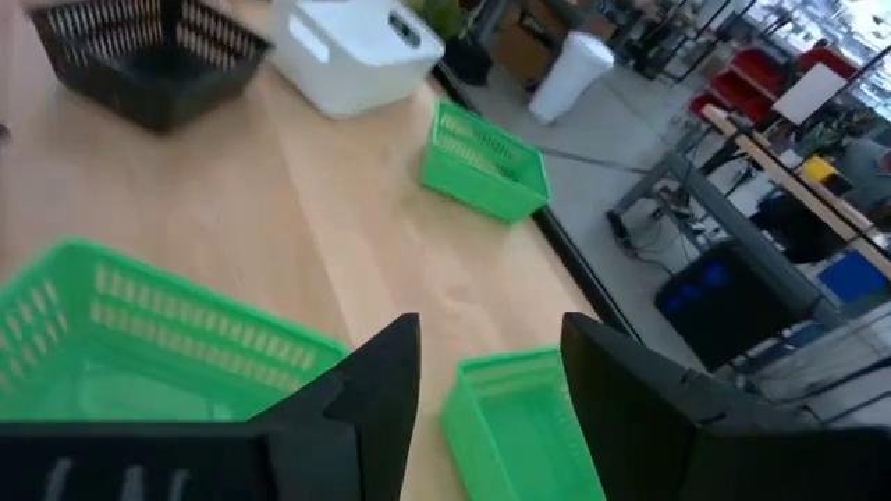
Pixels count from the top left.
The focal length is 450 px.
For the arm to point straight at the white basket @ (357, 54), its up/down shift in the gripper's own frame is 0.08 m up.
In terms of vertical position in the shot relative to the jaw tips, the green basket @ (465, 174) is further up.
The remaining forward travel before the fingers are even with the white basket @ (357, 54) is 0.38 m.
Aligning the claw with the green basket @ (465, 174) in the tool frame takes 0.01 m right and 0.04 m down.
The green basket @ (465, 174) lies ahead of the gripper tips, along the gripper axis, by 0.38 m.
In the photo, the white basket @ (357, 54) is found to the left of the gripper.
